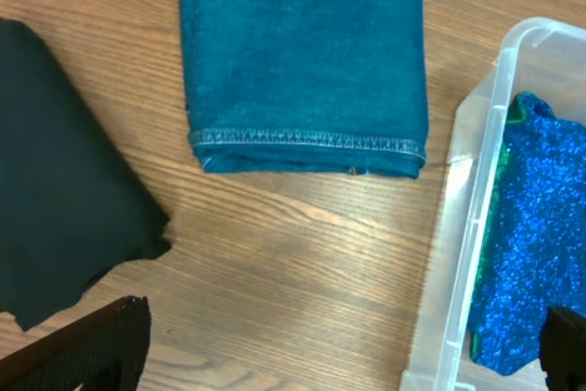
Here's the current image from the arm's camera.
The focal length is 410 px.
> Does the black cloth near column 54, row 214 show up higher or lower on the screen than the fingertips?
The black cloth near column 54, row 214 is higher in the photo.
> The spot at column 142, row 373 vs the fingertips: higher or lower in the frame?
The spot at column 142, row 373 is lower in the frame.
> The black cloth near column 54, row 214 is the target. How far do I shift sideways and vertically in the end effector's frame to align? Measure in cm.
It's 23.5 cm left and 10.0 cm down.
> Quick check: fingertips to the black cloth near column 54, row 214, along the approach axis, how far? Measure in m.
Something like 0.209 m.
